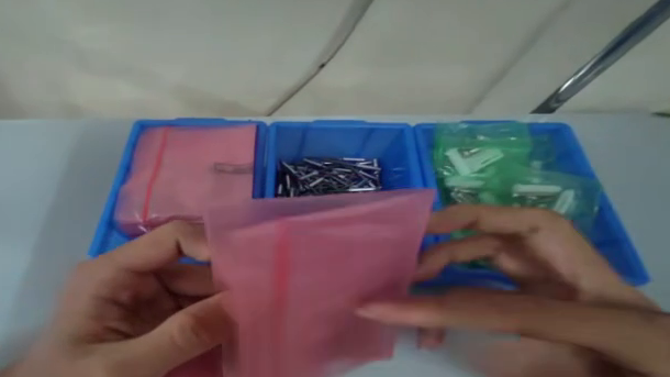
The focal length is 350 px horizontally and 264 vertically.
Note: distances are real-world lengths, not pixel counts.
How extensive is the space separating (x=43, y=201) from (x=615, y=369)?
34.1cm

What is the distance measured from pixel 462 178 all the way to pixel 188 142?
7.12 inches

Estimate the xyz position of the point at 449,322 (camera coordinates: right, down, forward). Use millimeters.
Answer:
(38, 60, 125)

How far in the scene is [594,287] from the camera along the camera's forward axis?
0.509 ft

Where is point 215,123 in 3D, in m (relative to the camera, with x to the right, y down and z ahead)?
(-0.085, -0.062, 0.251)

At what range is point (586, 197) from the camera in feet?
0.829

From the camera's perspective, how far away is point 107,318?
0.103 meters

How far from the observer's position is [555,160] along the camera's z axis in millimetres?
290

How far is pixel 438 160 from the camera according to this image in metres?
0.262

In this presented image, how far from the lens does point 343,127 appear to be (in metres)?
0.272

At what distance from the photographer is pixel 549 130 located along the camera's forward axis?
0.301m

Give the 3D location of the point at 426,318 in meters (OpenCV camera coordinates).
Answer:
(0.032, 0.060, 0.126)

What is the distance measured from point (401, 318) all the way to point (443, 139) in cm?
18.2

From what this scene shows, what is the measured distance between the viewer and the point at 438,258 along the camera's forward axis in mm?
179

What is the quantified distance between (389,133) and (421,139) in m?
0.024

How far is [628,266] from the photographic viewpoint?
0.745ft

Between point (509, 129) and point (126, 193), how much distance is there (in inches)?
9.98
